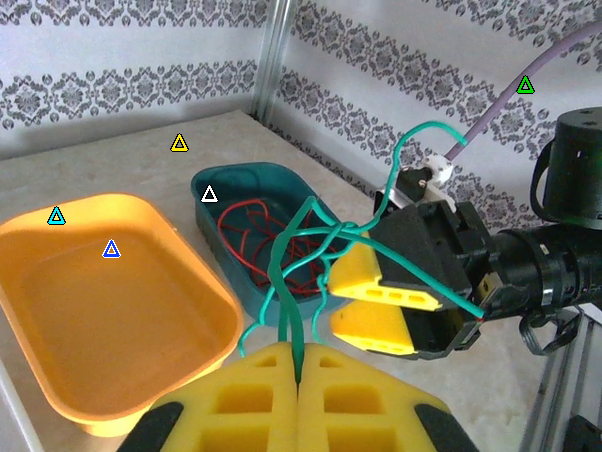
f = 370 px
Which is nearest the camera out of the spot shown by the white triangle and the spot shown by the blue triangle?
spot shown by the blue triangle
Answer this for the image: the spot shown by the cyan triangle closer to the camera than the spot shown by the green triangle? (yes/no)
Yes.
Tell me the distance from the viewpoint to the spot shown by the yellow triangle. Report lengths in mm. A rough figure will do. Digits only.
655
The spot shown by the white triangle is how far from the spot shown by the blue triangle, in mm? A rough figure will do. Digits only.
147
